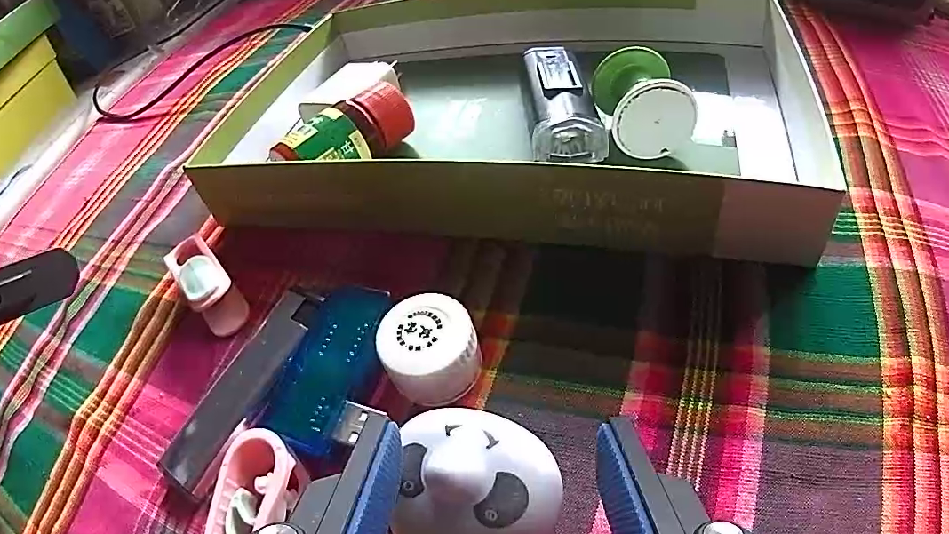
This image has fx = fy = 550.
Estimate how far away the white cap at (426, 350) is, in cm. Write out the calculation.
Physical size ≈ 2.6 cm
Endpoints: (384, 368), (475, 331)
Apparent size = √((475 - 384)² + (368 - 331)²) = 98 px
Distance = focal length × physical size / apparent size = 550 × 2.6 / 98 = 14.6 cm
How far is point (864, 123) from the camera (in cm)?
19.5
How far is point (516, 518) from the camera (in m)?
0.112
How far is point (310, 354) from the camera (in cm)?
15.7
